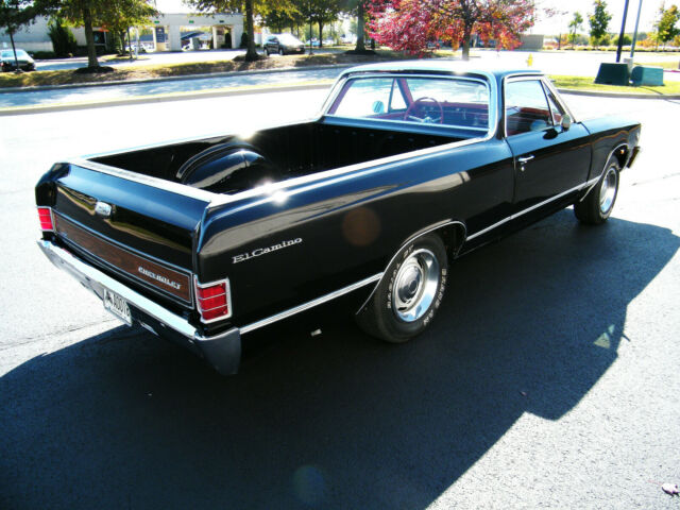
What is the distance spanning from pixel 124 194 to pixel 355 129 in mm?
2431

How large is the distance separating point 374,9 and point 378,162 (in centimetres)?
2204

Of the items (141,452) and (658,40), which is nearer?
(141,452)

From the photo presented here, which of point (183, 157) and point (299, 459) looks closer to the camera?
point (299, 459)

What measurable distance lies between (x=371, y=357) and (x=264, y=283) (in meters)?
1.21

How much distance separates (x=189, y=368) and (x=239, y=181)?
4.09ft

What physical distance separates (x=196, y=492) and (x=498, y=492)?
1316mm

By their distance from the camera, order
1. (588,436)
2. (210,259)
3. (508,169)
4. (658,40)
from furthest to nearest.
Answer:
(658,40) > (508,169) > (588,436) > (210,259)

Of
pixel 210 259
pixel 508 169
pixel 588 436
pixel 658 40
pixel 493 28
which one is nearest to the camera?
pixel 210 259

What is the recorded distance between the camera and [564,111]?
469 cm

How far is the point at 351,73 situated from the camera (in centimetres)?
493

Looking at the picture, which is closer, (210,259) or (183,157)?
(210,259)

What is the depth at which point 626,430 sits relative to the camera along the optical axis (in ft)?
8.87

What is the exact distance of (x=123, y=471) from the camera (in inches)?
95.9

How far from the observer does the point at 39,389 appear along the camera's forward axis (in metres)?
3.00

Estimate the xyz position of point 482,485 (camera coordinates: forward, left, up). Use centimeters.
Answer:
(236, -63, -102)

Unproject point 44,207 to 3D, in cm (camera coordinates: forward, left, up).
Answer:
(334, 185, 30)

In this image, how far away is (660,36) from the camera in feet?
166

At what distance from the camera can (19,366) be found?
3.21 m

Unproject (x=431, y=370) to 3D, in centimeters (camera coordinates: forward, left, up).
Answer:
(320, -55, -69)

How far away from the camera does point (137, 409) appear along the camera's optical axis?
2846mm

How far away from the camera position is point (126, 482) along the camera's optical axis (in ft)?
7.77

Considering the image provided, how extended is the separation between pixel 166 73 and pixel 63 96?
22.5ft
